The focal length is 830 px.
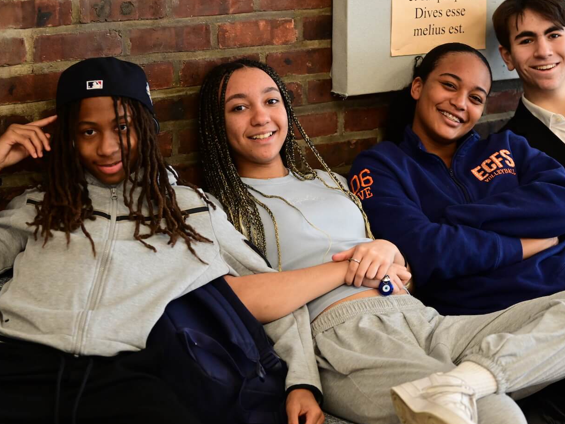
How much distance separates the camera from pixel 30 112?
2.07 metres

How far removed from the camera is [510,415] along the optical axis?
1.58 meters

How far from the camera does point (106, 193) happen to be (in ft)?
6.41

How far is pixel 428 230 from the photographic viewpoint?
82.2 inches

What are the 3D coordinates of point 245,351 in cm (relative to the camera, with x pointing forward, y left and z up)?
(180, 8, -30)

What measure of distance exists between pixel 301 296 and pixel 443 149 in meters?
0.72

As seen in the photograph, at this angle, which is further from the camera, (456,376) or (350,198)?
(350,198)

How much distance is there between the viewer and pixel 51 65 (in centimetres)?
206

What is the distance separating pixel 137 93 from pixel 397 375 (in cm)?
87

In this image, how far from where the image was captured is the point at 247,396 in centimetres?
178

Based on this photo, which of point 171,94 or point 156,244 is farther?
point 171,94

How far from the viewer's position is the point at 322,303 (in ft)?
6.58

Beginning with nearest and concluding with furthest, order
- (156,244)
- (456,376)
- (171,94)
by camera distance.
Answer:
(456,376)
(156,244)
(171,94)

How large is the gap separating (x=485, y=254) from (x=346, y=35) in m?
0.75

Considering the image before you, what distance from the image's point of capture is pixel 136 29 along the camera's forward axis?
7.04 feet

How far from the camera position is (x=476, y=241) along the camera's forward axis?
209 centimetres

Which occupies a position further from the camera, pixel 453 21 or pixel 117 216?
pixel 453 21

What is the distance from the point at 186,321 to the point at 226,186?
0.46 meters

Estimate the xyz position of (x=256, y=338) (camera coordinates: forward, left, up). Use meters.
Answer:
(1.85, 0.06, -0.28)

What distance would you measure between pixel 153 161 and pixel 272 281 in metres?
0.39

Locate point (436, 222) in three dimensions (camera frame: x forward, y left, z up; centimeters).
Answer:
(223, -42, -3)

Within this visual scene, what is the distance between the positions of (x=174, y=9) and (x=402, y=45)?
2.28ft

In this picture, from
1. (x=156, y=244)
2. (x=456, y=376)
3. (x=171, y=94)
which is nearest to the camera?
(x=456, y=376)
